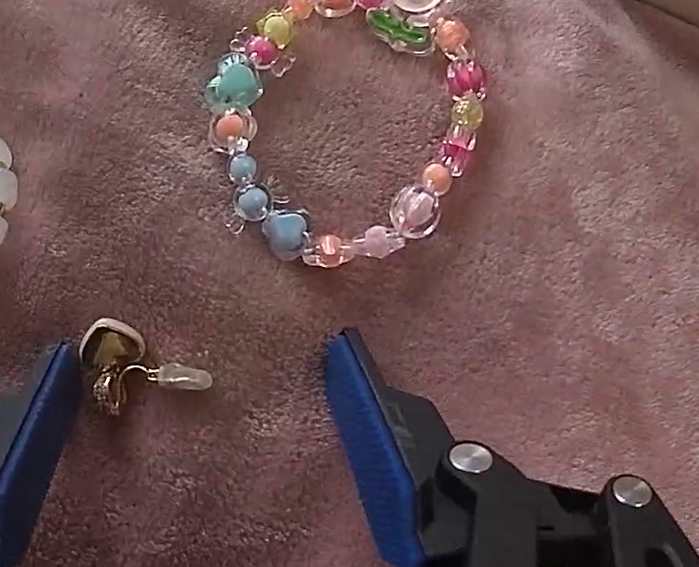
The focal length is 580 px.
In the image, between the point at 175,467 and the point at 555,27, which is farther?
the point at 555,27

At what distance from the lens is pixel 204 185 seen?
4.82 inches

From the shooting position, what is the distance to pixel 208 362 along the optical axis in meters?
0.113

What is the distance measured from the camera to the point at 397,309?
121mm

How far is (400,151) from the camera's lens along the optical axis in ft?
0.434

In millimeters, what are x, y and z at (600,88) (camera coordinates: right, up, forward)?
(73, 50, 144)

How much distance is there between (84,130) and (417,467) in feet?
0.333

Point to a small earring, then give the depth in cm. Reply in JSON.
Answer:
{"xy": [125, 365], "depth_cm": 10.9}

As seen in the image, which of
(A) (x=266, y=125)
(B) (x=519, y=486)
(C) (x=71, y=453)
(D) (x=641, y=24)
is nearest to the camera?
(B) (x=519, y=486)

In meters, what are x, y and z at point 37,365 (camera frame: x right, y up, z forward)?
(-0.055, -0.016, 0.092)

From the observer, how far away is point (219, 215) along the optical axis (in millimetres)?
122

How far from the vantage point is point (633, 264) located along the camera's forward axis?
128 mm

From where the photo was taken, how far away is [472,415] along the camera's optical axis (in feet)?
0.378

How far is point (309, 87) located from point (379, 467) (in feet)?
0.295

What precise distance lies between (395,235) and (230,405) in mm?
49

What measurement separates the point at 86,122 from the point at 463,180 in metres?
0.089

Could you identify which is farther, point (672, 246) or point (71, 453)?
point (672, 246)

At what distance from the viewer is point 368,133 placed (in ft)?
0.435
